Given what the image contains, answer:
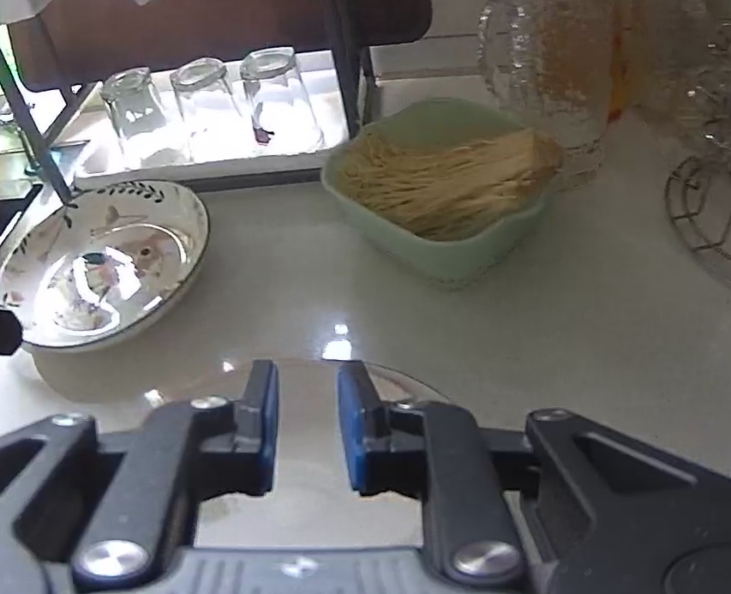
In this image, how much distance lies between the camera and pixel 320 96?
0.576 metres

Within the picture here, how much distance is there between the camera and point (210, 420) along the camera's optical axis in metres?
0.097

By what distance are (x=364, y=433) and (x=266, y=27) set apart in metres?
0.478

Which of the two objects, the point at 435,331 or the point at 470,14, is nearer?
the point at 435,331

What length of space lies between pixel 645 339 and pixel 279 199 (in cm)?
30.4

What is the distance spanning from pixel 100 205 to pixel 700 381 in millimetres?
480

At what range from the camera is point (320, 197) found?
1.652 ft

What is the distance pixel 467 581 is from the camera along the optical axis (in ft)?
0.187

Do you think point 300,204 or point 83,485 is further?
point 300,204

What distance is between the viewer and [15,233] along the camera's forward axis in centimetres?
54.5

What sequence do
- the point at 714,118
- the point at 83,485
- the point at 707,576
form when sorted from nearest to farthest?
the point at 707,576
the point at 83,485
the point at 714,118

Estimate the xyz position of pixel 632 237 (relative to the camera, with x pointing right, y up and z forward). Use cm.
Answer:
(19.0, 3.8, 42.1)

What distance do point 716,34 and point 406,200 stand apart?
0.281 metres

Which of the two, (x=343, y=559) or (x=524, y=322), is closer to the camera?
(x=343, y=559)

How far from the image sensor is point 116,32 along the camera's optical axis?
0.501 meters

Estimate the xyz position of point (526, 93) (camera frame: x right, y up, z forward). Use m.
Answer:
(0.119, 0.144, 0.431)

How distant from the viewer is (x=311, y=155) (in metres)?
0.505

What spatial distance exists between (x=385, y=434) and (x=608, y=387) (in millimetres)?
284

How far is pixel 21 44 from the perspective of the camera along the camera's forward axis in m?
0.505

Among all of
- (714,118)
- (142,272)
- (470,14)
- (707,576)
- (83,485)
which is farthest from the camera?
(470,14)

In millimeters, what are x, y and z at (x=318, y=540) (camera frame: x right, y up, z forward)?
(-22, -125, 306)

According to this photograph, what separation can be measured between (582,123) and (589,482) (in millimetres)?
413

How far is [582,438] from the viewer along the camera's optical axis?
0.285 feet
